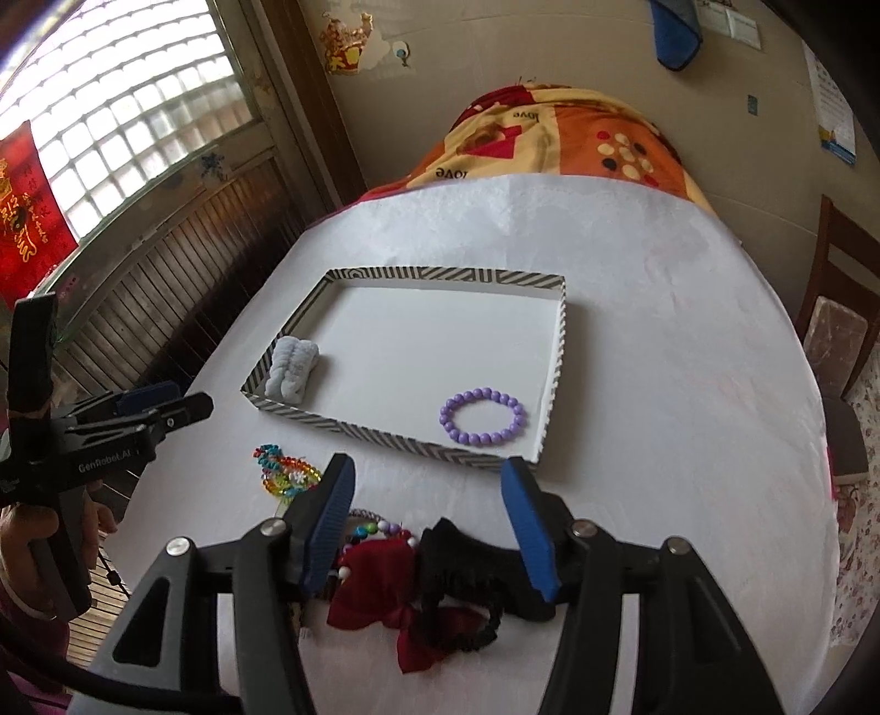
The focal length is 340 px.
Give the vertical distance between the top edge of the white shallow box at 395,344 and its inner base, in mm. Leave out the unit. 30
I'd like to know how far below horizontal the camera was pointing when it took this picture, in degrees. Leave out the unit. 48
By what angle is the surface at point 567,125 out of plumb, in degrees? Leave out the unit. 64
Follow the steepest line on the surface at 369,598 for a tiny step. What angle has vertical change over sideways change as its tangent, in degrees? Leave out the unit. 16
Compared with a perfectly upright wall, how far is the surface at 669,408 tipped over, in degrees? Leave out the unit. 90
